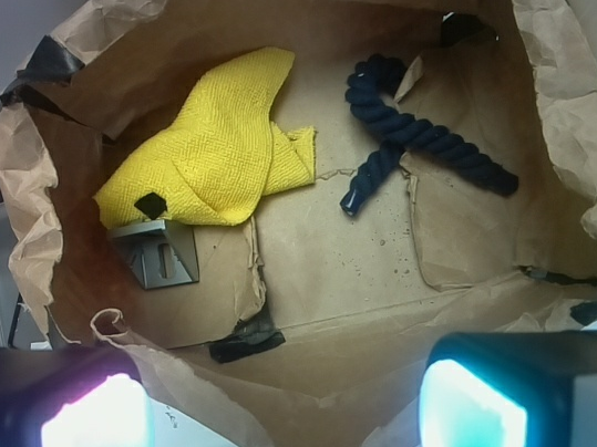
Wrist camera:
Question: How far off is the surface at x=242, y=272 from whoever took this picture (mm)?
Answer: About 236 mm.

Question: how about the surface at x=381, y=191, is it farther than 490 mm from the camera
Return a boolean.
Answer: False

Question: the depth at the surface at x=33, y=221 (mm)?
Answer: About 135 mm.

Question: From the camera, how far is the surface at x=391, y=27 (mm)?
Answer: About 241 mm.

